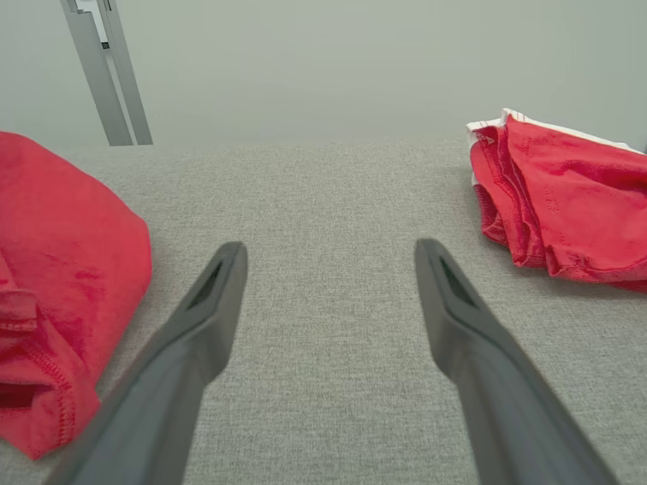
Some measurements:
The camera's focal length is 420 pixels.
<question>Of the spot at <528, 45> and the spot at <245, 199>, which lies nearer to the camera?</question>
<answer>spot at <245, 199></answer>
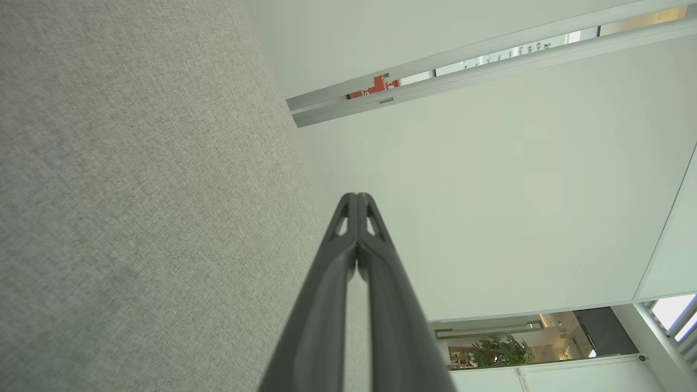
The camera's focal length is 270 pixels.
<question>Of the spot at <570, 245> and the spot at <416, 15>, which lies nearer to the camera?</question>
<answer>spot at <416, 15></answer>
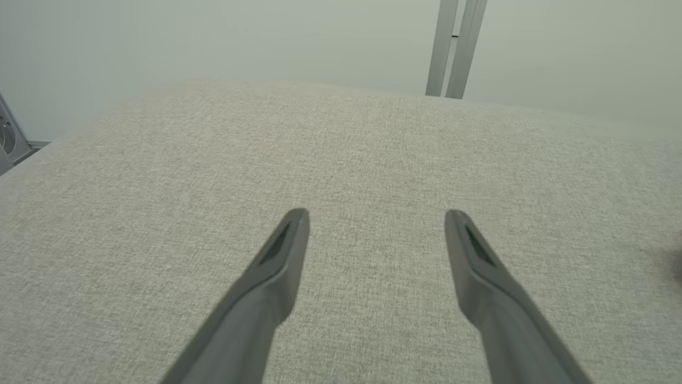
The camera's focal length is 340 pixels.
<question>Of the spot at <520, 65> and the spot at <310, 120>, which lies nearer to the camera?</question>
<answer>spot at <310, 120></answer>
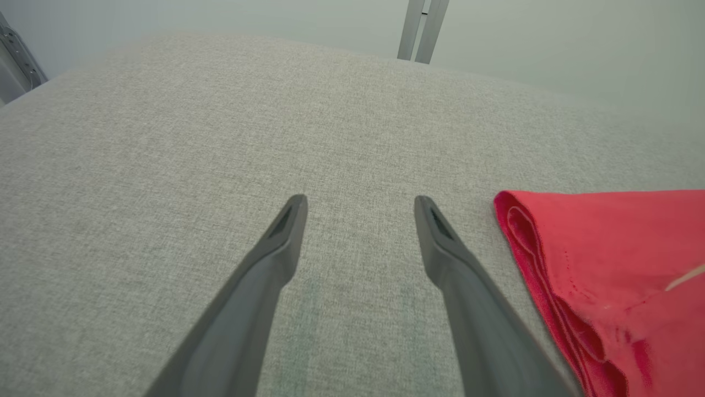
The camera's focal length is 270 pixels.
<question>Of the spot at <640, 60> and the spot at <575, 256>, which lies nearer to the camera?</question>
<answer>spot at <575, 256></answer>
